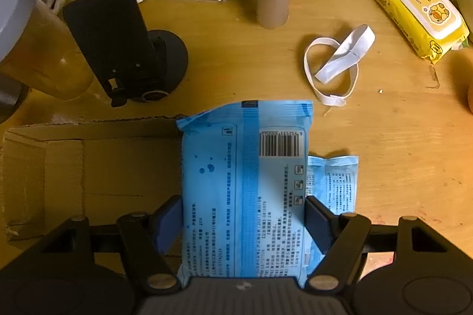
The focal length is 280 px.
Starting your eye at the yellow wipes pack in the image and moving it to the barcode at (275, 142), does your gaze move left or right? left
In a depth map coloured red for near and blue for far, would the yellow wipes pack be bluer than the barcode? yes
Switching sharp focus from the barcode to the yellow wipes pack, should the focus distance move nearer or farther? farther
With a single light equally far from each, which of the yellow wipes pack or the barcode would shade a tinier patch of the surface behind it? the barcode
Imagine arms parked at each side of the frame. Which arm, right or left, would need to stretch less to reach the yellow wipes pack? right
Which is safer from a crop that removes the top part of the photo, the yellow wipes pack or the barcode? the barcode
